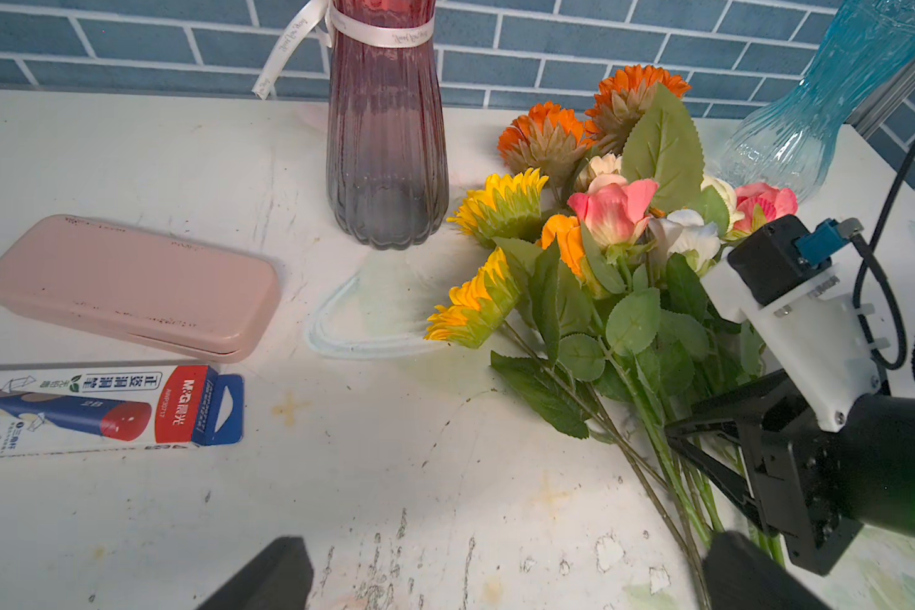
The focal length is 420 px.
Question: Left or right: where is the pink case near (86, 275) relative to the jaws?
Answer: left

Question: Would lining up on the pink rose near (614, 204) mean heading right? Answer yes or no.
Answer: yes

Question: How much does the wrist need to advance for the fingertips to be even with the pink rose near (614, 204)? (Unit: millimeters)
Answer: 254 millimeters

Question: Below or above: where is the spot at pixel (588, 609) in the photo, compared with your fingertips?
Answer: below

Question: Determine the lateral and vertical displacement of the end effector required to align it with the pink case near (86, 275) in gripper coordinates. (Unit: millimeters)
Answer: left by 275 millimeters; down by 22 millimeters

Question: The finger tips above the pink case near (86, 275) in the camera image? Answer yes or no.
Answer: no

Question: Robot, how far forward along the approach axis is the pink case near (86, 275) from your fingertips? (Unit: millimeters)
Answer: 192 millimeters

